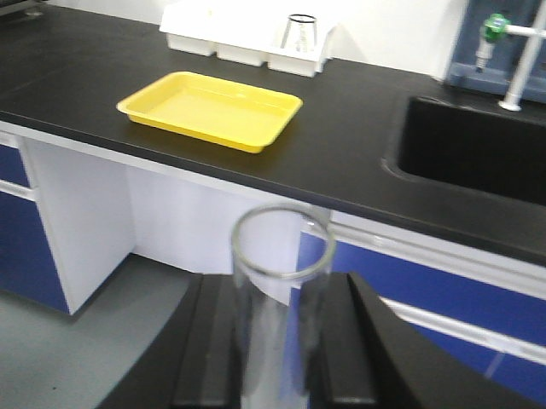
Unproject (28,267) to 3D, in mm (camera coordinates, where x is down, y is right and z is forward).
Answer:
(234, -714, 1244)

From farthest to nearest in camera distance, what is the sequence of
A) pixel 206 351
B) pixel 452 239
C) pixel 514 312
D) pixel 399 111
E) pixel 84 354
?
pixel 84 354, pixel 399 111, pixel 514 312, pixel 452 239, pixel 206 351

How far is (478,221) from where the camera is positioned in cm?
69.3

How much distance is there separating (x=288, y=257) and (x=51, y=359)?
4.623ft

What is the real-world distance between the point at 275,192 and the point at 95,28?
1.023 m

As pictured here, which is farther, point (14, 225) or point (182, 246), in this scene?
point (182, 246)

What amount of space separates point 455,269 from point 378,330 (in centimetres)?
71.5

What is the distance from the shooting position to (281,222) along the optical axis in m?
0.113

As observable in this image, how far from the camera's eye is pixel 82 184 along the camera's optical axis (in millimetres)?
1203

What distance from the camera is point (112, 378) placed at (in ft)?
4.021

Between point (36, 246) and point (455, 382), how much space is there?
129.7cm

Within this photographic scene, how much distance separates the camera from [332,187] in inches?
29.18

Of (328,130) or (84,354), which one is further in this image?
(84,354)

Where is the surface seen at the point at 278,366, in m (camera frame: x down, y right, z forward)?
(0.043, 0.001, 0.102)

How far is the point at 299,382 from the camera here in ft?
0.329

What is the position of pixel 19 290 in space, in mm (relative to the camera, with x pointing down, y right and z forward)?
(322, -797, 1336)

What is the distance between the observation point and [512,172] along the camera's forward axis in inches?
44.53

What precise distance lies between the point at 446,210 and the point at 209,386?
2.308 feet

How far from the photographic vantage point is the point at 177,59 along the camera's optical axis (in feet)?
3.988

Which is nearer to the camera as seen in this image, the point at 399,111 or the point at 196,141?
the point at 196,141

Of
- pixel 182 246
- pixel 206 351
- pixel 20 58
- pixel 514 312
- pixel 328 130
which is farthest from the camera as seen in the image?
pixel 182 246

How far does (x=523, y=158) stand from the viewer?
1.104 meters

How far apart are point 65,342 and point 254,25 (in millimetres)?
1161
